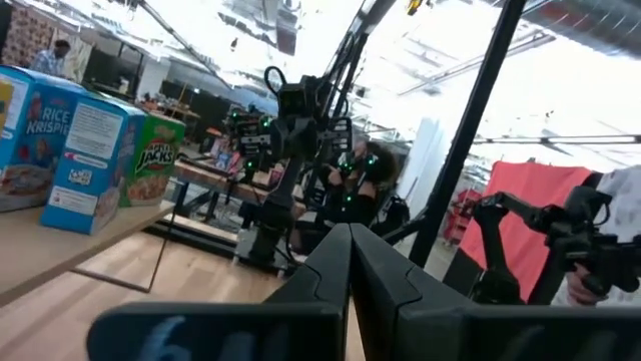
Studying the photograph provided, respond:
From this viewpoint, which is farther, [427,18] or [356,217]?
[427,18]

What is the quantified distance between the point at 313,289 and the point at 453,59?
4584mm

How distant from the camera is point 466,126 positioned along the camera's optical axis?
764 mm

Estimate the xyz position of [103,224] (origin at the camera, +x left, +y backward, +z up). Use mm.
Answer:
(222, -325, -42)

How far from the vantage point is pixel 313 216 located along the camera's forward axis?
88.76 inches

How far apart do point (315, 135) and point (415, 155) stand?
4.63 metres

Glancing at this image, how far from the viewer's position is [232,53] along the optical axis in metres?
4.75

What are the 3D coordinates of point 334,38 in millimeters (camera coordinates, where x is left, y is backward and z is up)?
(-145, -4127, 1841)

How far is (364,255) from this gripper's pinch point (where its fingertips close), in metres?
0.03

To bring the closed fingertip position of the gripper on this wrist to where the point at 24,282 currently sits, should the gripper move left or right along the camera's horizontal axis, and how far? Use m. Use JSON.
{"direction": "left", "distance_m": 0.203}

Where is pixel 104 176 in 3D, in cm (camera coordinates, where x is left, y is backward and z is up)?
(20.0, -29.5, 0.6)

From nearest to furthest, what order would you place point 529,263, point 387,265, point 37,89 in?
point 387,265 → point 37,89 → point 529,263

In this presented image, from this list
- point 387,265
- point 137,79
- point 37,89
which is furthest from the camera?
point 137,79

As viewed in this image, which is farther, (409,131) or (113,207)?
(409,131)

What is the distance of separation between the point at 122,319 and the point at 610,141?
512.6cm

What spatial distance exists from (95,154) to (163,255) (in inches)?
16.13

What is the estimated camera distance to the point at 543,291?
2697 mm

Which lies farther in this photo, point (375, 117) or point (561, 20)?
point (375, 117)

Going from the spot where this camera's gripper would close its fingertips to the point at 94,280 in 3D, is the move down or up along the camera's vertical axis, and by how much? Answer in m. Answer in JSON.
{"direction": "down", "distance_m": 0.128}

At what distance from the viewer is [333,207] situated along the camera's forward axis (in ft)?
7.40

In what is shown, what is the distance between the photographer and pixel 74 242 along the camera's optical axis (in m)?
0.28

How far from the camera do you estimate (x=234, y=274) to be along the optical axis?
26.70 inches

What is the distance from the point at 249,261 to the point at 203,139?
14.807 ft

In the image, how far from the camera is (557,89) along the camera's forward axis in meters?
3.51

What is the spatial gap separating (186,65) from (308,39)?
6.164ft

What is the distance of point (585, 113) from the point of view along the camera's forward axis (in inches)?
143.81

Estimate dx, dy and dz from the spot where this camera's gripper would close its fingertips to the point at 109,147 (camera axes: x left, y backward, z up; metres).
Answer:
(0.204, -0.183, 0.051)
